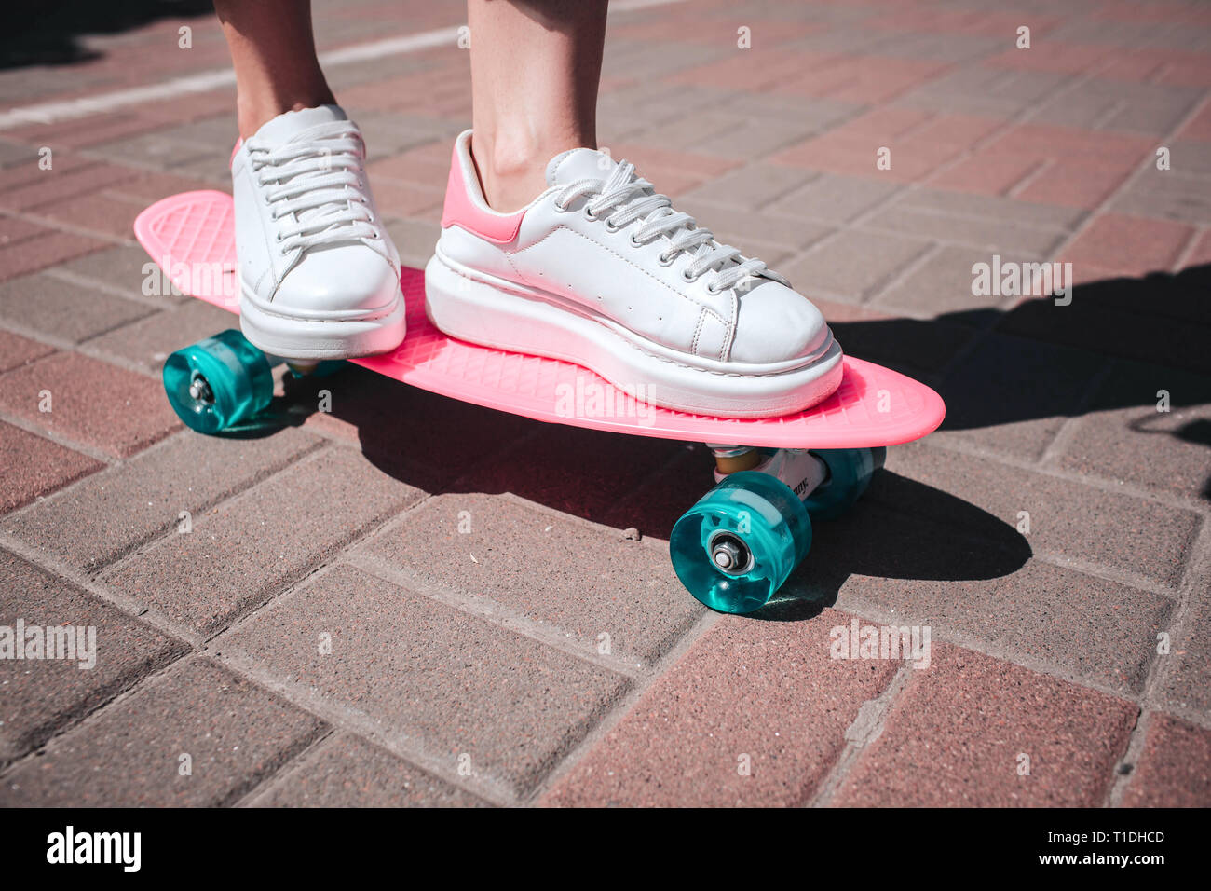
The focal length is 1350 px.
Would you say the white sneaker near column 625, row 294 is wider than 160 millimeters?
No.

Work out how far the white sneaker near column 625, row 294 is from the camera's viewpoint. No need to be exact.
About 649 millimeters.

Estimate depth: the paving stone near column 431, row 676. No need to be exact.
About 589 millimeters.

